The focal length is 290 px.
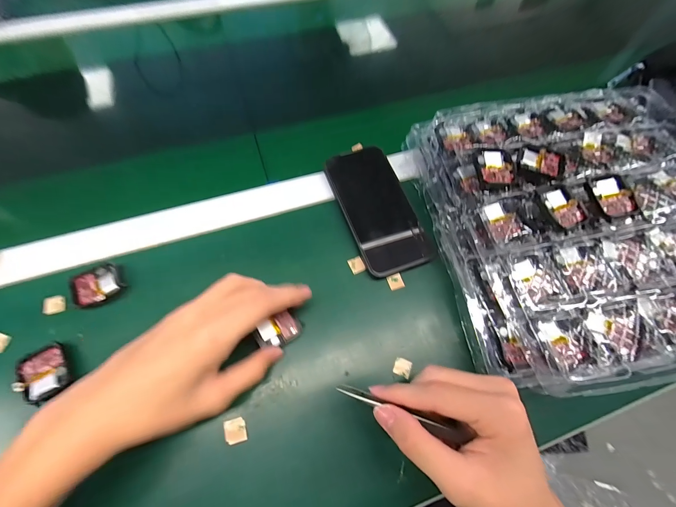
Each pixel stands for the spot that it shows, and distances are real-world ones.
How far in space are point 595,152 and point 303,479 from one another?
1.396 feet

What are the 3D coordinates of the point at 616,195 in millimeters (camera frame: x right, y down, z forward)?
(259, -55, 275)

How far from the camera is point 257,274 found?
0.31 meters

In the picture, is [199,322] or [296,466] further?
[296,466]

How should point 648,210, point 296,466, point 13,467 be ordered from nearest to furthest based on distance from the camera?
point 13,467
point 296,466
point 648,210

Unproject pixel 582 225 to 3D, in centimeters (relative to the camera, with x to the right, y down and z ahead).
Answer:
(22.0, -2.5, 26.6)

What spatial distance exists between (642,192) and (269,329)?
38.6 cm

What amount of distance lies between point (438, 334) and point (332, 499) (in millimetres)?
167

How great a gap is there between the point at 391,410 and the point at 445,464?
0.146 feet

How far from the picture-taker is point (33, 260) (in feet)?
1.01

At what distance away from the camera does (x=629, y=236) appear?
0.27 m

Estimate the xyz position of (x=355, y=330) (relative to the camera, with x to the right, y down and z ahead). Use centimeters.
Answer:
(1.8, 7.6, 29.0)

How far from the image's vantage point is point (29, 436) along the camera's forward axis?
181mm

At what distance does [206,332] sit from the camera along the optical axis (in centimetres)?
20.6

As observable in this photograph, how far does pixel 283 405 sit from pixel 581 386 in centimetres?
23.2

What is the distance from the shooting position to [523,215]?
0.929 ft

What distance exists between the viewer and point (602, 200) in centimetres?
27.4

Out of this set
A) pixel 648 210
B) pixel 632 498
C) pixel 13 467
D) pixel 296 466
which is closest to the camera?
pixel 13 467

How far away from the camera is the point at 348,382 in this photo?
269 millimetres

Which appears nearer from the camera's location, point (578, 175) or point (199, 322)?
point (199, 322)

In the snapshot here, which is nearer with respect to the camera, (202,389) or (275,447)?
(202,389)

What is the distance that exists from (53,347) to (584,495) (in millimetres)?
1220

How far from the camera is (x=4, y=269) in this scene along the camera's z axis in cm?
30.4
